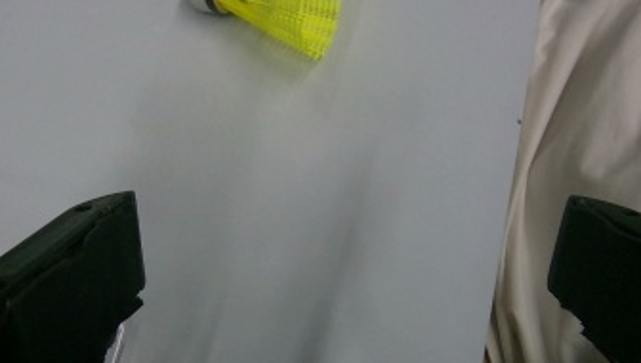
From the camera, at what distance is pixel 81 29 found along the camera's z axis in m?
0.23

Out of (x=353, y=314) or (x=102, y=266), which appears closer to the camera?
(x=102, y=266)

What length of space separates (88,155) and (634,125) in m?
0.28

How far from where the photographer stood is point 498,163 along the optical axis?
22.2 centimetres

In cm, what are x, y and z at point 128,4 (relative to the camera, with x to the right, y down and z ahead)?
(-11.0, -10.1, 23.3)

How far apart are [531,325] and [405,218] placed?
0.09 metres

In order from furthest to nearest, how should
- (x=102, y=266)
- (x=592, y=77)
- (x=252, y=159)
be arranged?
(x=592, y=77)
(x=252, y=159)
(x=102, y=266)

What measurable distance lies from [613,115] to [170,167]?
23.4 centimetres

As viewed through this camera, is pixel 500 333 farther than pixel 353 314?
Yes

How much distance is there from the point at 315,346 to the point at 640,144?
0.627 ft

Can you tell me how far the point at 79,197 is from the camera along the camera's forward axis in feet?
0.67

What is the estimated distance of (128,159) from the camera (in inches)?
8.27

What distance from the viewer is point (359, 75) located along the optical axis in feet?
0.75

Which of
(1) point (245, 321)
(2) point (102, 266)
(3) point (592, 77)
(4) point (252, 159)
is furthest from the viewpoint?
(3) point (592, 77)

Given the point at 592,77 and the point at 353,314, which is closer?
the point at 353,314

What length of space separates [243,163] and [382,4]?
123mm

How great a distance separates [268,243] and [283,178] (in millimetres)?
34

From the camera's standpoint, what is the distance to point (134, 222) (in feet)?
0.28

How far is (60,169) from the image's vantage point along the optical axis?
20.7cm

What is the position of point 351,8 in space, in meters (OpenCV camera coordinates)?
(0.018, -0.099, 0.240)

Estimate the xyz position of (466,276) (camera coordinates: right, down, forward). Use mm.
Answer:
(72, 47, 206)

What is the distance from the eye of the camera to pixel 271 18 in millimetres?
212

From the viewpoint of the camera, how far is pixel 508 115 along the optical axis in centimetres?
22.9
